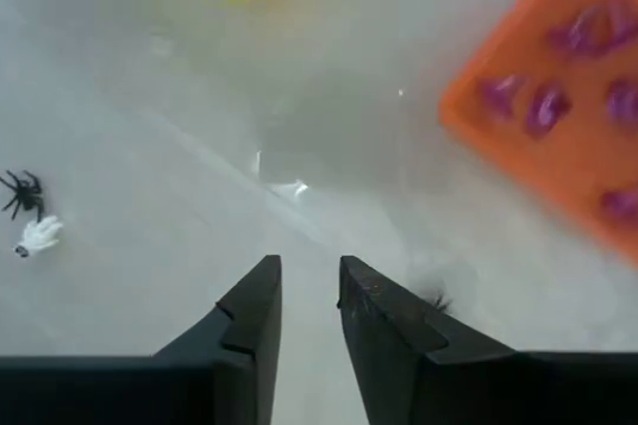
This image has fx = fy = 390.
Operator: Forward distance along the approach axis, fingertips to the orange basket at (592, 158)? (Unit: centimetres) Roughly is fine. Tell me briefly.
Robot: About 8cm along the axis.
Operator: In this picture, how far from the camera is the leggy black spider at (29, 198)? (Unit: centimetres) Roughly is fine. Tell me briefly.
Robot: 24cm from the camera.
Operator: Is the leggy black spider at (29, 198) sitting left or right of the fingertips? Tell me briefly.
Robot: Left for the leggy black spider at (29, 198).
Operator: Sideways adjustment for the orange basket at (592, 158)? (Unit: centimetres) Roughly is fine. Tell me briefly.
Robot: About 14cm to the right.
